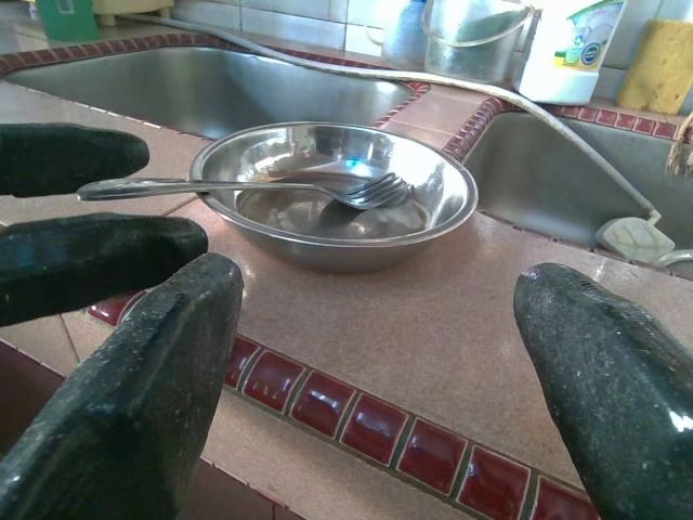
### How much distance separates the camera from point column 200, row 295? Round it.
8 centimeters.

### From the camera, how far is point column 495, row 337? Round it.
Around 18 centimeters.

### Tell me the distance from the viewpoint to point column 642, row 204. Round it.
Close to 49 centimeters.

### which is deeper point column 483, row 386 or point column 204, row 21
The farther one is point column 204, row 21.

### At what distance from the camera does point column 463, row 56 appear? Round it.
Somewhere near 49 centimeters.

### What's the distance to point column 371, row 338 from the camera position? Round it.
Close to 17 centimeters.

